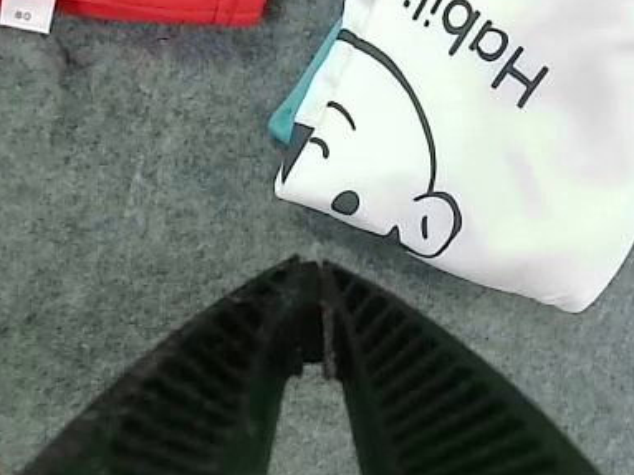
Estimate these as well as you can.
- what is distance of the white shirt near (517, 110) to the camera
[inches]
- approx. 11.0 inches
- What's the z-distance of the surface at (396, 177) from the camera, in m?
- approx. 0.270 metres
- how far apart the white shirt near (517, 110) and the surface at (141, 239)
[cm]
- approx. 15.0 centimetres
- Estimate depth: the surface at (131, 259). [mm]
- approx. 288 millimetres
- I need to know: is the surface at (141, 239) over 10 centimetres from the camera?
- yes
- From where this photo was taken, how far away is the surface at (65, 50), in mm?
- approx. 264 millimetres
